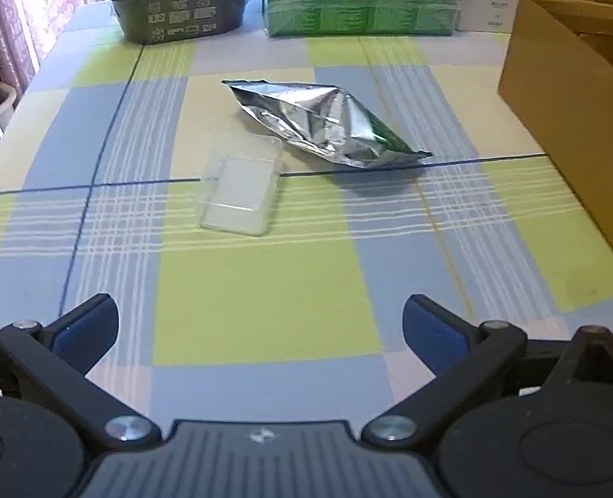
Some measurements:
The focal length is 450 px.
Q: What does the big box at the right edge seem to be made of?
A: Brown cardboard
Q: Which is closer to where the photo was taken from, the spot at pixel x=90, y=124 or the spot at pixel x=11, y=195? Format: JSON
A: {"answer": "spot at pixel x=11, y=195"}
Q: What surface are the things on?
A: A table with a checked cloth
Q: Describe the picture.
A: A gripper with two open fingers faces a table with a blue, green and cream checked covering, holding a small clear plastic item, a shiny silver packet, a cardboard box and other containers at the back.
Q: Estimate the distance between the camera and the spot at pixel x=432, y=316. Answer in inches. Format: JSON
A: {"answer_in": 4.8}
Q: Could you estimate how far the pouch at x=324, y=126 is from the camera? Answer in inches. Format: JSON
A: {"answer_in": 14.8}
